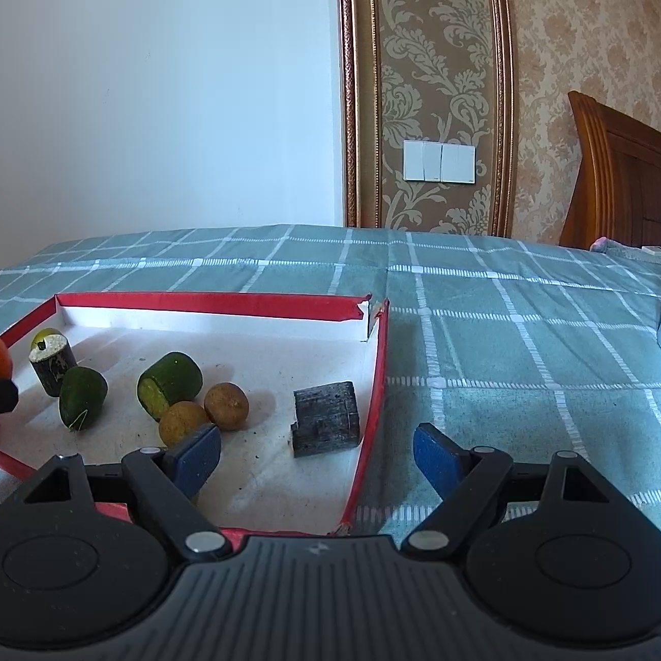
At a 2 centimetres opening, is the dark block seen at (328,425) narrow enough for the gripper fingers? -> nope
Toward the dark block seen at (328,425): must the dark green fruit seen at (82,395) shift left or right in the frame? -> right
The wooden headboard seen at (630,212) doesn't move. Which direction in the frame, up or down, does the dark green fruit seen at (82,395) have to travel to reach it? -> up
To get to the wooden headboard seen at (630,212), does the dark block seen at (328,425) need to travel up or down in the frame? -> up
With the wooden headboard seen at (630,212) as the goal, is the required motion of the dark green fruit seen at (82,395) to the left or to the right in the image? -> right
